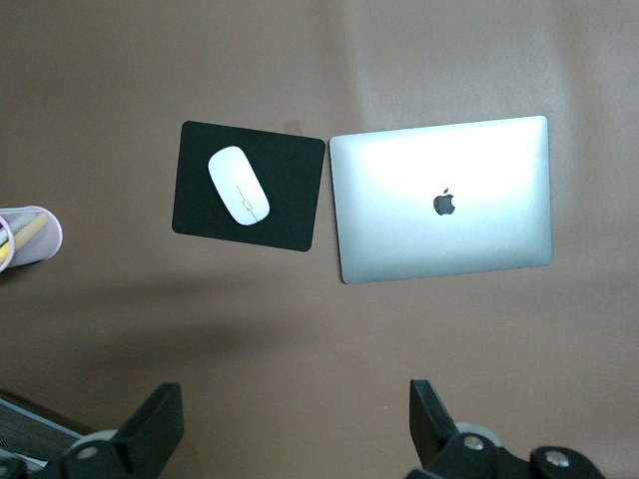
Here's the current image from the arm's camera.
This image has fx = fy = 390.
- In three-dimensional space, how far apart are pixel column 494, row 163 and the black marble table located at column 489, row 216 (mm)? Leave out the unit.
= Not in view
- Find the silver-grey laptop. Give the pixel, then the depth in mm.
= column 444, row 200, 545 mm
